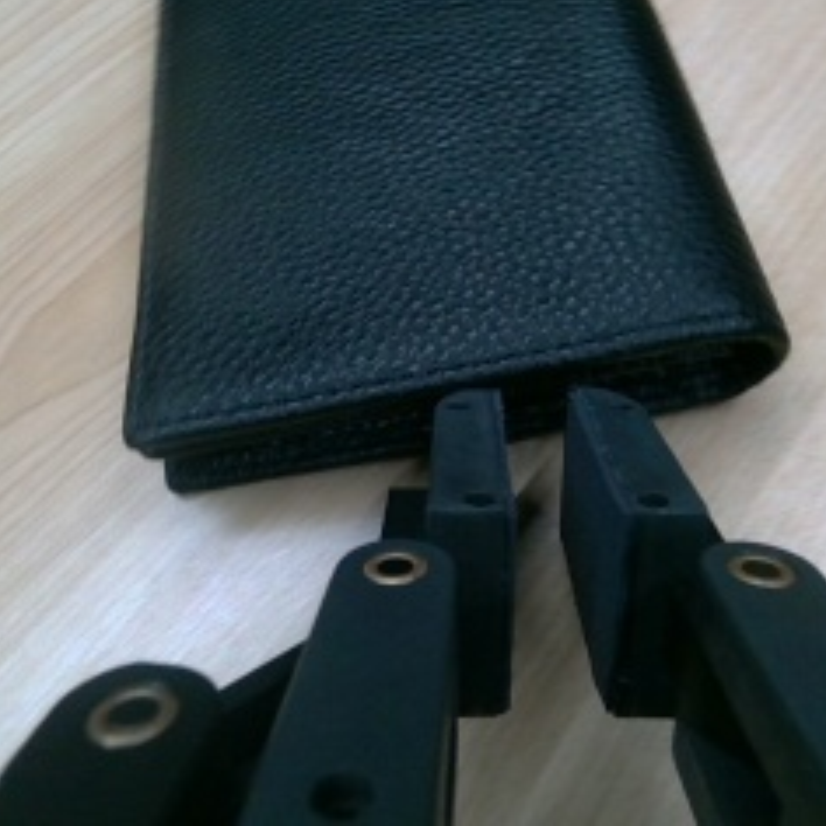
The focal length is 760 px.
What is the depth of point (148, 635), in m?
0.112
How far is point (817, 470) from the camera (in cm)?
11.4
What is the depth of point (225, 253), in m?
0.122
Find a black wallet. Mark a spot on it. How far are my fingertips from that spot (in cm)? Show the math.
Where the fingertips would meet: at (523, 457), depth ≈ 11.4 cm
Black wallet: at (439, 215), depth ≈ 10.4 cm
Forward = object depth - fingertip depth = 10.4 - 11.4 = -1.0 cm
Right of the fingertips ≈ -1.2 cm
Down from the fingertips ≈ -3.4 cm
Total distance = √(forward² + right² + down²) = √((-1.0)² + (-1.2)² + (-3.4)²) = 3.7 cm
